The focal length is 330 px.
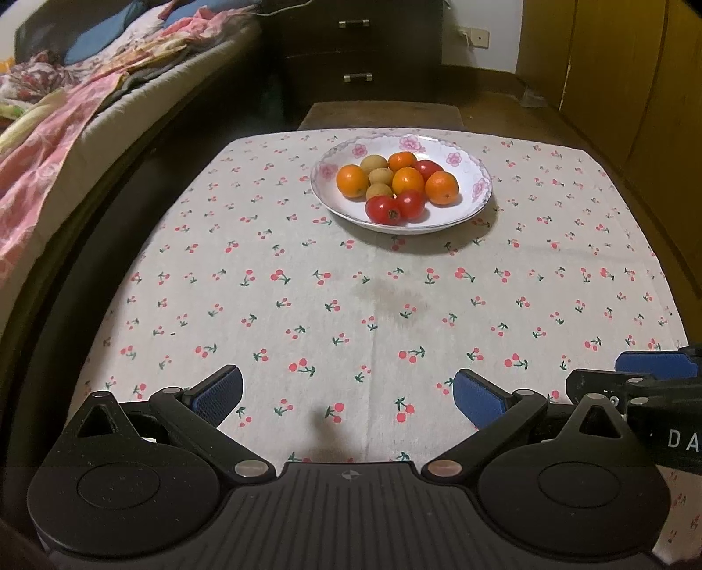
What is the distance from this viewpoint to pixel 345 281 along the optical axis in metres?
0.283

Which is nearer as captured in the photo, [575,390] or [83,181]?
[575,390]

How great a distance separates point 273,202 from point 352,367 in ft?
0.721

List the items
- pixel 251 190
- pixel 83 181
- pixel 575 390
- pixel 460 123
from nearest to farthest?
1. pixel 575 390
2. pixel 83 181
3. pixel 251 190
4. pixel 460 123

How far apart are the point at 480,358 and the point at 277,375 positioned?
0.153 meters

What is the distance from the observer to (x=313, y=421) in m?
0.213

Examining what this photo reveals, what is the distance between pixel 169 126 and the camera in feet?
1.374

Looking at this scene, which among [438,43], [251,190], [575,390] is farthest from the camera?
[438,43]

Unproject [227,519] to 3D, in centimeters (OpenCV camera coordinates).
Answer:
(-2.1, 3.9, 4.4)

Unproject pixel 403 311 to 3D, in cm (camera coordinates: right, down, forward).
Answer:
(4.4, 1.2, 26.1)

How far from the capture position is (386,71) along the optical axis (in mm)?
909

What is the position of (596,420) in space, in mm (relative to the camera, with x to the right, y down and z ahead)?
(74, 37, 72)

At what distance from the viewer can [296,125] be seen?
40.61 inches

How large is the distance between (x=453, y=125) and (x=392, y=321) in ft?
1.336

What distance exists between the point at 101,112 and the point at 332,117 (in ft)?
1.261

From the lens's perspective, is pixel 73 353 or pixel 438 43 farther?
pixel 438 43

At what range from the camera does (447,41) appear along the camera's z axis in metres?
1.079

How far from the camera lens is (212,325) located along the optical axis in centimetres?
26.2

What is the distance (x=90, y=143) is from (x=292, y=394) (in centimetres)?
35.3

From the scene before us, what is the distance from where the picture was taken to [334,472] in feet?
0.198

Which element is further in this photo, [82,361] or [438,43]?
[438,43]

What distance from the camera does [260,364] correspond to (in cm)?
24.0

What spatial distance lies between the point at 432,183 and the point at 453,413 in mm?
217
